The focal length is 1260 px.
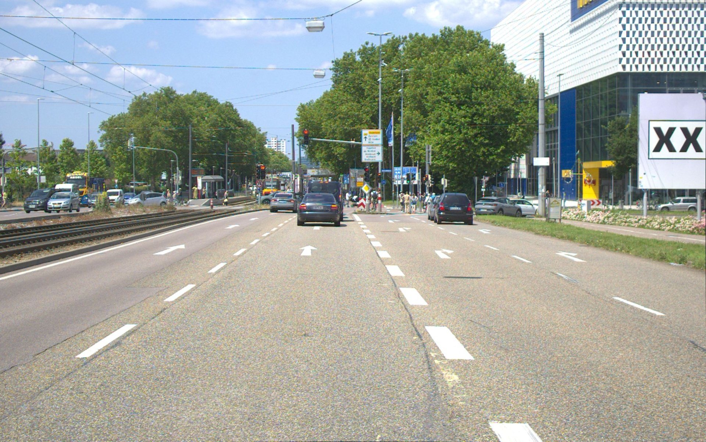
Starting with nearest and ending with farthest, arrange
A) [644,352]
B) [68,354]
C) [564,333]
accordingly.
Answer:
1. [68,354]
2. [644,352]
3. [564,333]

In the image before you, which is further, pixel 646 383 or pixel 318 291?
pixel 318 291

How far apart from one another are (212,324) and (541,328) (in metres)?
3.74

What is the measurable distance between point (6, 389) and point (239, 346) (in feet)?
10.2

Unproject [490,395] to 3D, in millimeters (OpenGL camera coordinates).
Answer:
(1054, -1342, -9502)

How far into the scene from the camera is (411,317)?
50.3ft

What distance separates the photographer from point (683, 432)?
320 inches

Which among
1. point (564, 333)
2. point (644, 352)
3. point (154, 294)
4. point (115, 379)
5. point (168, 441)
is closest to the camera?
point (168, 441)

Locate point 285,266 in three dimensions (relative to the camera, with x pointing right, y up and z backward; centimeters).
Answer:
(-127, -96, -2440)

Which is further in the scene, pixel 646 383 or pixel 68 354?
pixel 68 354

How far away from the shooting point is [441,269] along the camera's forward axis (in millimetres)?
24522

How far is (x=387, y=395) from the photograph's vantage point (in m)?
9.49

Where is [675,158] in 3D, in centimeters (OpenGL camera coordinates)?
(1450, 254, -5617)

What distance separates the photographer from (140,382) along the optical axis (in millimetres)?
10041

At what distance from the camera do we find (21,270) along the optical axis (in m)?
22.6

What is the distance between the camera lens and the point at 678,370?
36.0 ft

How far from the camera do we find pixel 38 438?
25.1ft

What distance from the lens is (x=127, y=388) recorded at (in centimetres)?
956

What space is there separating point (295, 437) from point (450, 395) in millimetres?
1883

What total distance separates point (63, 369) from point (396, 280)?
11516 mm

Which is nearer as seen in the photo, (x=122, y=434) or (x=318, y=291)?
(x=122, y=434)

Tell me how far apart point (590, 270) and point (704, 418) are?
55.4ft

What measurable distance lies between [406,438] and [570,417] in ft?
4.58
